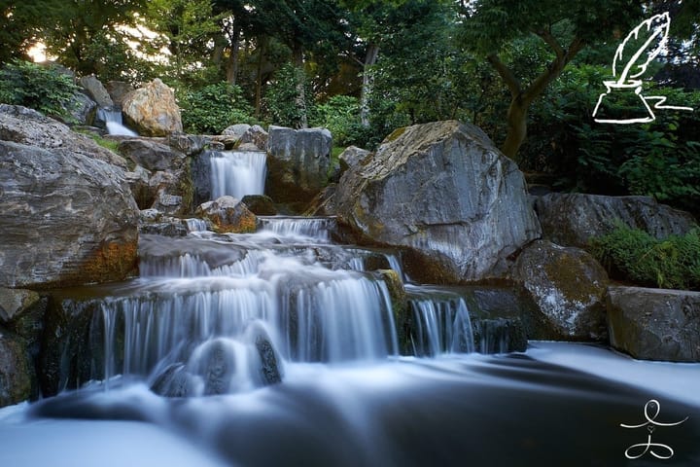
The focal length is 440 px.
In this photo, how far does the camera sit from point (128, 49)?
55.0 ft

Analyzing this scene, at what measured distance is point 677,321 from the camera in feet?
16.6

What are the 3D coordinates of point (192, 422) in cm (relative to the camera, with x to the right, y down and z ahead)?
(-124, 148, 347)

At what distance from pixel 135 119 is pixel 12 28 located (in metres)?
3.70

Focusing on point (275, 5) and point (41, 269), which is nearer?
point (41, 269)

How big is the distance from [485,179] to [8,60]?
13184 mm

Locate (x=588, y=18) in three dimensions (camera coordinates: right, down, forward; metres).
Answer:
(3.39, -3.04, 6.28)

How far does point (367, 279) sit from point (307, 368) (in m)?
1.26

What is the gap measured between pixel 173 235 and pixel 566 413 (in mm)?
5375

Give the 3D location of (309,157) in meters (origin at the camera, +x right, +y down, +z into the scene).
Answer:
(-1.00, -1.89, 10.95)

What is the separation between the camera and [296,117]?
17.4 metres

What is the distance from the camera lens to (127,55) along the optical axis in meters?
16.7

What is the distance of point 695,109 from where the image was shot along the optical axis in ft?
26.2

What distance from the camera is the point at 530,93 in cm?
768

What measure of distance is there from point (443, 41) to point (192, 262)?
7.38m

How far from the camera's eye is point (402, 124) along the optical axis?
11281mm

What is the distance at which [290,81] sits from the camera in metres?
17.5

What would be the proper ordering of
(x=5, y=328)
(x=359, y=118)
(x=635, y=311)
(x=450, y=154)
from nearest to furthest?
(x=5, y=328) < (x=635, y=311) < (x=450, y=154) < (x=359, y=118)

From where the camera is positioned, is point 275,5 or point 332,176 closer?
point 332,176

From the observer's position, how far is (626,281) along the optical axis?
20.8 ft

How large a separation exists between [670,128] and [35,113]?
11074mm

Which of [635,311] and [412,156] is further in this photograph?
[412,156]

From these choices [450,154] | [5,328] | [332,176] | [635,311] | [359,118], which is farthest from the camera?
[359,118]
